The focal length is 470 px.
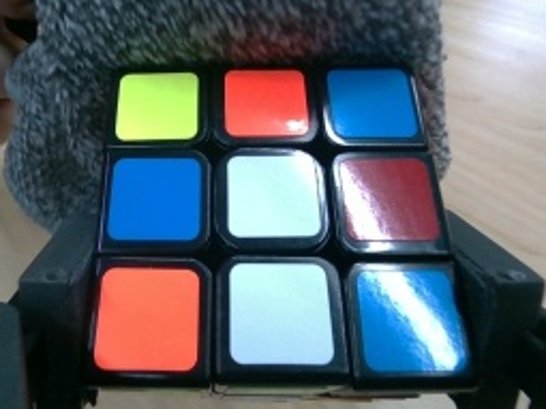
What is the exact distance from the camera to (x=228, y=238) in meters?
0.081

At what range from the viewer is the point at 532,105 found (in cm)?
31.0

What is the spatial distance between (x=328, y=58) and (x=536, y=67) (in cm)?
30.5

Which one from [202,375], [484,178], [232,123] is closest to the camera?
[202,375]

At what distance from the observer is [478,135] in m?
0.290

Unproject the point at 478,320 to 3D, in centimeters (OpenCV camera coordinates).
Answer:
(3.2, 1.8, 7.7)

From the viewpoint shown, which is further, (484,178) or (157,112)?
(484,178)

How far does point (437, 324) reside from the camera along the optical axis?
0.077 m

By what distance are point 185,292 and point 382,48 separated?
0.063 m

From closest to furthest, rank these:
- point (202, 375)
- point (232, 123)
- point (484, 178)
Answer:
point (202, 375) < point (232, 123) < point (484, 178)

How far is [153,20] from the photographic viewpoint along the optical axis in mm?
108

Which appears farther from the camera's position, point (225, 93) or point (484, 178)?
point (484, 178)

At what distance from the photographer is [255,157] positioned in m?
0.088

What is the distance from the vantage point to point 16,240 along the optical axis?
239 mm

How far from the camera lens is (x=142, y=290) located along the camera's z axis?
75 mm

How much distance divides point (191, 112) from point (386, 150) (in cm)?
3.8

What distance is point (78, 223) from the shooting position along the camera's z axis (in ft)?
0.282

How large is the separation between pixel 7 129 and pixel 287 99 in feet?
0.426

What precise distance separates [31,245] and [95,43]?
16.6 cm

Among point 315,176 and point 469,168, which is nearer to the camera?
point 315,176

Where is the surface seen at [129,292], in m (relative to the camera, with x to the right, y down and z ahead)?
(-0.024, 0.014, 0.075)

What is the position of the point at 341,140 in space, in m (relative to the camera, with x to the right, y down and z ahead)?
(0.013, -0.012, 0.091)
